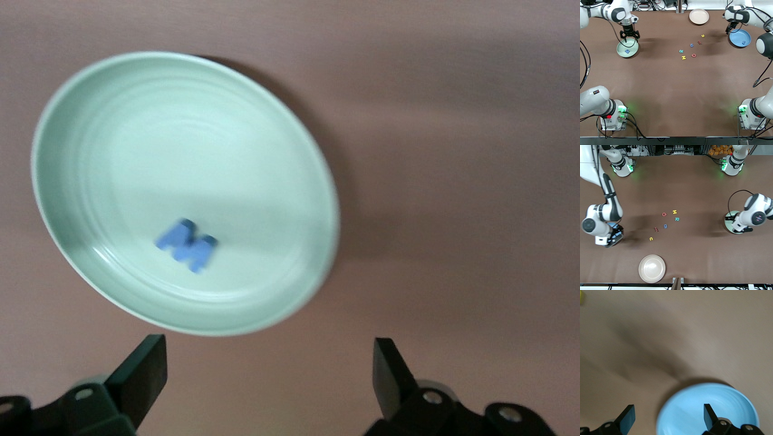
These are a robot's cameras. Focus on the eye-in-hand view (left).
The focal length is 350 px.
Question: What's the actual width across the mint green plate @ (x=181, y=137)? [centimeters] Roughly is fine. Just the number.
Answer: 20

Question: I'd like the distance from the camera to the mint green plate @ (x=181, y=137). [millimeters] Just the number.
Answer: 227

